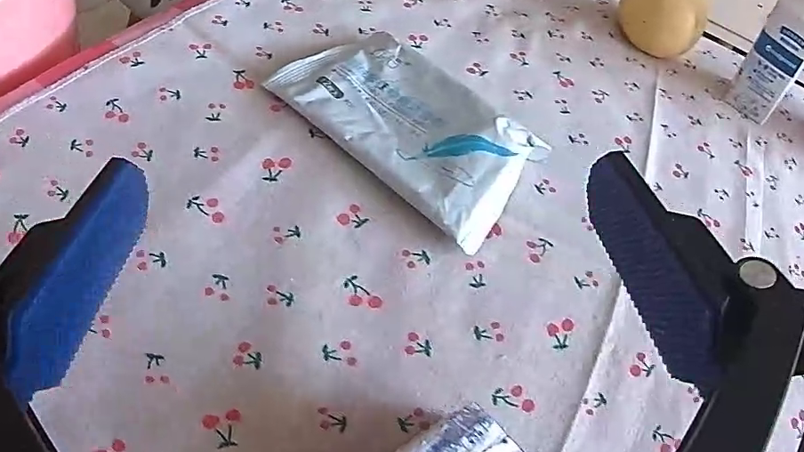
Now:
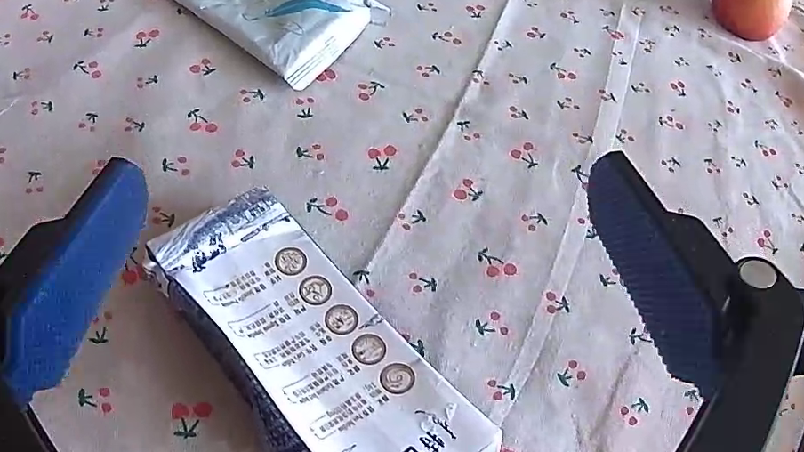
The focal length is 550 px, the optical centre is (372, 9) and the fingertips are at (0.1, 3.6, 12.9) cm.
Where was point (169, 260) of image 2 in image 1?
out of view
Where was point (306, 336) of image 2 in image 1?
out of view
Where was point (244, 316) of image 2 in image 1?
out of view
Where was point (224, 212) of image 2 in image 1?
[439, 441]
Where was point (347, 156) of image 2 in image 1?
[526, 334]
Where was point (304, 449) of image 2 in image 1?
out of view
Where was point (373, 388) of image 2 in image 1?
out of view
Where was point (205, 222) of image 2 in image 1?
out of view
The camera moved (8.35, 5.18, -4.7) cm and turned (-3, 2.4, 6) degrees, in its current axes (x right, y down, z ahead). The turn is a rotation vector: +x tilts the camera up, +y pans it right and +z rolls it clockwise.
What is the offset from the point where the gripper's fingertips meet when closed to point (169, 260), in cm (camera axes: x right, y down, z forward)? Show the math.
Same point in image 1: out of view, so can't triangulate
Estimated depth ≈ 16.5 cm
Right of the camera ≈ -7.0 cm
Down from the camera ≈ 8.6 cm
From the fingertips = (right, down, depth) - fingertips = (-7.0, 8.6, 16.5) - (0.1, 3.6, 12.9) = (-7.1, 5.0, 3.6) cm
Would closing now pinch that exact spot? no
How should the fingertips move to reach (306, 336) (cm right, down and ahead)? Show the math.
Same point in image 1: out of view, so can't triangulate
Estimated depth ≈ 15.7 cm
Right of the camera ≈ -2.2 cm
Down from the camera ≈ 10.8 cm
From the fingertips = (right, down, depth) - fingertips = (-2.2, 10.8, 15.7) - (0.1, 3.6, 12.9) = (-2.3, 7.2, 2.8) cm
Would closing now pinch that exact spot? no
